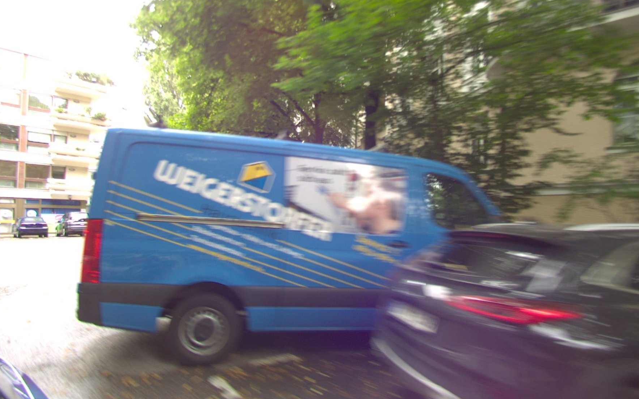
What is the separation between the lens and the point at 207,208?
11.4 feet

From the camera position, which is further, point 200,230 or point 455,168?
point 455,168

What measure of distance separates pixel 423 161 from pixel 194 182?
2531 millimetres

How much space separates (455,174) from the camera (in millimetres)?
4319

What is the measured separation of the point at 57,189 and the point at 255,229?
31.1 meters

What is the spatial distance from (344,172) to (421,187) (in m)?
0.92

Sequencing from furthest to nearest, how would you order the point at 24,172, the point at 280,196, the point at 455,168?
the point at 24,172 → the point at 455,168 → the point at 280,196

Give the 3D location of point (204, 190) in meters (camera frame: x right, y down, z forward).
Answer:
(-1.14, -0.09, 3.53)

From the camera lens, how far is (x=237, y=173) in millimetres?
3614

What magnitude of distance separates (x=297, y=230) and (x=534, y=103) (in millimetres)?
5847

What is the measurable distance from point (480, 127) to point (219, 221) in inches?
229

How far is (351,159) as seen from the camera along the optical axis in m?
3.99

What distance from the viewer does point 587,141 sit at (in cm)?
1017

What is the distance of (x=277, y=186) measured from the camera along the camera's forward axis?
3696 mm

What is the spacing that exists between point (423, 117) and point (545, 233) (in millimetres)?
5853

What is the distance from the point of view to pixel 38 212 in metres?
28.1

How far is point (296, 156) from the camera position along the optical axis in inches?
151

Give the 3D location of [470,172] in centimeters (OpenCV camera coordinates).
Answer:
(181, -32, 440)

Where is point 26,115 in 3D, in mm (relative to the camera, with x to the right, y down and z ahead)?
(-22937, -6359, 27765)

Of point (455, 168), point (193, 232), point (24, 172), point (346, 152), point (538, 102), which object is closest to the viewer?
point (193, 232)

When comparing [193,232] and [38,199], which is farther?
[38,199]

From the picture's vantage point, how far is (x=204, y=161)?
3546 mm

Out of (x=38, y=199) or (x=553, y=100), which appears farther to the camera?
(x=38, y=199)
